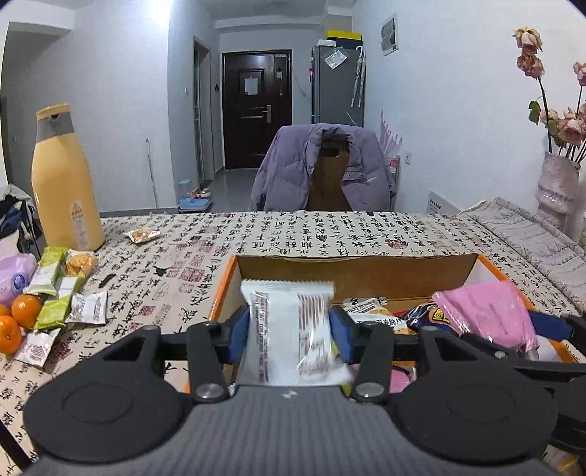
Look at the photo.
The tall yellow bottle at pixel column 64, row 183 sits 37.0 centimetres from the camera.
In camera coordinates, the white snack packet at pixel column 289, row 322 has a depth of 13.5 centimetres.
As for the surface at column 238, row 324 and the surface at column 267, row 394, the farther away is the surface at column 238, row 324.
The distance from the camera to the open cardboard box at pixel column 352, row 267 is 31.8 centimetres.
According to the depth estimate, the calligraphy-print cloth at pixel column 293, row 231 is 54.1 centimetres from the camera.
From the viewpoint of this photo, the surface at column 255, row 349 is 12.8 centimetres away.
